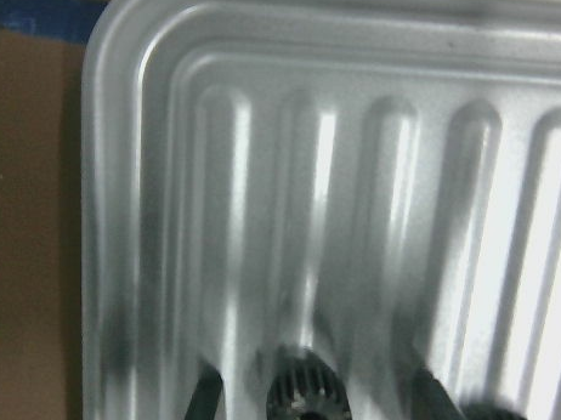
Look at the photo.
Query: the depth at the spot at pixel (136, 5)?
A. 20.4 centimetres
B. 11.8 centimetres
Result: B. 11.8 centimetres
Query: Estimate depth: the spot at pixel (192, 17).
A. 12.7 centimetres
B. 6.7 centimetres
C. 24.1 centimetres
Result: A. 12.7 centimetres
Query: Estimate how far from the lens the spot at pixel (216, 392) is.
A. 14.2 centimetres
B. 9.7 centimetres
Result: A. 14.2 centimetres
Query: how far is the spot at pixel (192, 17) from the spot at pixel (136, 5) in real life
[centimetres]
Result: 1.4 centimetres
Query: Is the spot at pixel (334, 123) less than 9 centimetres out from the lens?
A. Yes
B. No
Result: B. No
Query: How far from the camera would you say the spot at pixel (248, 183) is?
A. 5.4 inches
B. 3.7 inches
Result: A. 5.4 inches
